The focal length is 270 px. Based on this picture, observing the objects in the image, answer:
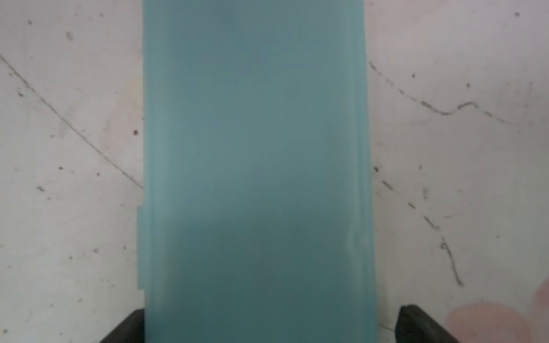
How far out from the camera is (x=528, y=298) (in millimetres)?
105

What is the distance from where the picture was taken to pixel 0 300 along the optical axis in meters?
0.100

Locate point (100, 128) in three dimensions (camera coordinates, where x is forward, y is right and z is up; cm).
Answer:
(10.3, -6.8, 1.6)

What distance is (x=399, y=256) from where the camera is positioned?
0.102 metres

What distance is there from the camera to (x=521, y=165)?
107 millimetres

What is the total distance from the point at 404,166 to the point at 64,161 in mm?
133

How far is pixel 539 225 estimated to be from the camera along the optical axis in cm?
10.6

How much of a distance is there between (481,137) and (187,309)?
0.128m

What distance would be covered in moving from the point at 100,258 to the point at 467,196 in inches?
5.67

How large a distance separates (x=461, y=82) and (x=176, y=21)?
0.376ft

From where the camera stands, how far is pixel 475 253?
104 mm

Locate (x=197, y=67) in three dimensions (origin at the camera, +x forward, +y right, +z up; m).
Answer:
(0.098, -0.028, 0.036)

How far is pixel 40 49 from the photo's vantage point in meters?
0.104

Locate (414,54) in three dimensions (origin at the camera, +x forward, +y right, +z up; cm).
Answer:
(10.8, 5.6, 4.4)

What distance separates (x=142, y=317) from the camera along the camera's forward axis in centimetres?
9.3

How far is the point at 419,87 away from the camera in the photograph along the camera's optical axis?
0.107 m

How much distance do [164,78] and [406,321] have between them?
0.115 meters

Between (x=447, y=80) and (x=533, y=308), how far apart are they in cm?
9.0
